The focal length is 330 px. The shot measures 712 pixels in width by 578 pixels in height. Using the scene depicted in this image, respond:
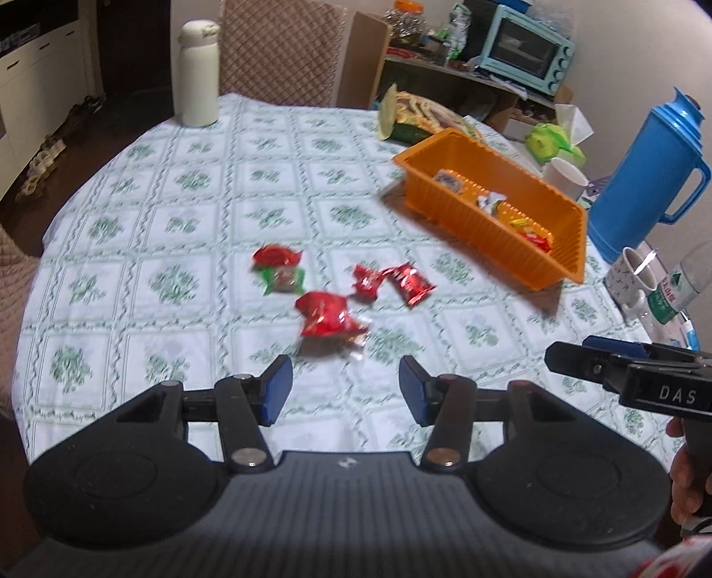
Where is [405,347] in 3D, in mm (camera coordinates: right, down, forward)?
(53, 61, 297)

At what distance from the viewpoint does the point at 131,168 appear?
1.285 ft

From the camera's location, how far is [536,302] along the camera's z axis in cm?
36.6

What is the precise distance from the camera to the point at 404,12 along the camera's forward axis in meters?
0.915

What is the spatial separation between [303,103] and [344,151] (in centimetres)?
75.7

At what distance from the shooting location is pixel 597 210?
47.6 cm

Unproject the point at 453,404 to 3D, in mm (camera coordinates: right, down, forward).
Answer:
(29, 34, 83)

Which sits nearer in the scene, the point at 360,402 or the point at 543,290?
the point at 360,402

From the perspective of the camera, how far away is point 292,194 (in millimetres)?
405

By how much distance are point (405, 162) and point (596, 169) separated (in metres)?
1.182

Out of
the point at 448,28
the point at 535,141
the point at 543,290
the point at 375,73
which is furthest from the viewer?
the point at 448,28

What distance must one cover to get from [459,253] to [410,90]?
1.261 metres

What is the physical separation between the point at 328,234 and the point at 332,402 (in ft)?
0.623

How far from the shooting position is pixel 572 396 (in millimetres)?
289

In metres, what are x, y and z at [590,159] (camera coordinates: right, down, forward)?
(1.013, -0.505, 1.040)

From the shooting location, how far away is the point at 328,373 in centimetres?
26.9

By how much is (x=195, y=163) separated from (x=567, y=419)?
0.489 m

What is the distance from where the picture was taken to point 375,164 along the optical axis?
485 mm

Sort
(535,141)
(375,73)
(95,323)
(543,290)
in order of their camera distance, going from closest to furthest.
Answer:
1. (95,323)
2. (543,290)
3. (535,141)
4. (375,73)

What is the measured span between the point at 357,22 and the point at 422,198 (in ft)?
3.596

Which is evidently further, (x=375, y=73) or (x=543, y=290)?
(x=375, y=73)

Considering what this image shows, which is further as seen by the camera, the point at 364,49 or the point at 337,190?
the point at 364,49

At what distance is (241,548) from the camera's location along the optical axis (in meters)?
0.036
